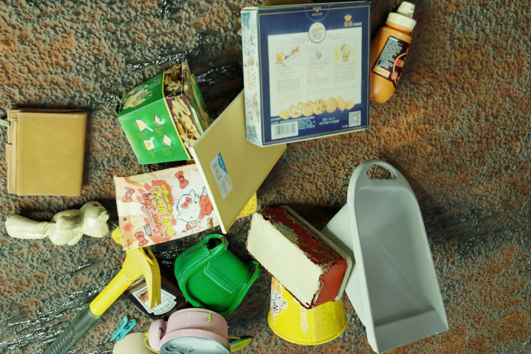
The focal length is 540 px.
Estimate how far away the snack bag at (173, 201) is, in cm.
80.3
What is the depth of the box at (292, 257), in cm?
84.2
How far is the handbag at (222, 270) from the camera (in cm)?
90.0
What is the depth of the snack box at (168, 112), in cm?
73.9
